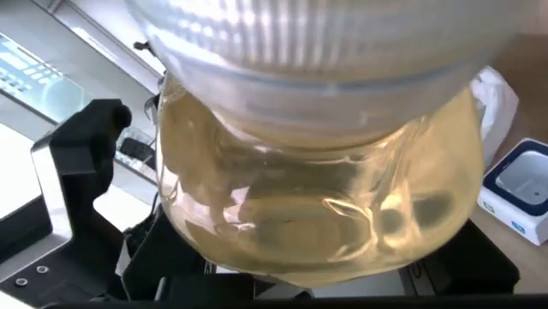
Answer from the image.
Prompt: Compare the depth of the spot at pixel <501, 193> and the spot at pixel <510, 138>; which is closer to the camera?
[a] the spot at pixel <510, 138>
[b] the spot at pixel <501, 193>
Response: [b]

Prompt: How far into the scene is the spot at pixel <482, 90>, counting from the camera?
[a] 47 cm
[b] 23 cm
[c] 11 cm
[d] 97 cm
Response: [a]

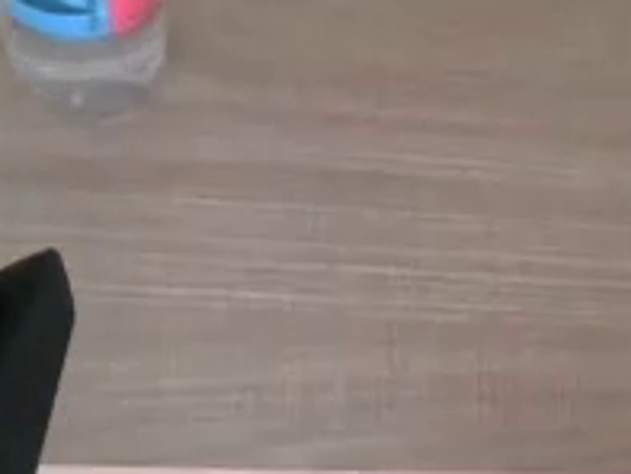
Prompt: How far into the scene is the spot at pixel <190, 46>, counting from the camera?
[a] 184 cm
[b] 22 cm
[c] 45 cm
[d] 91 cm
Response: [c]

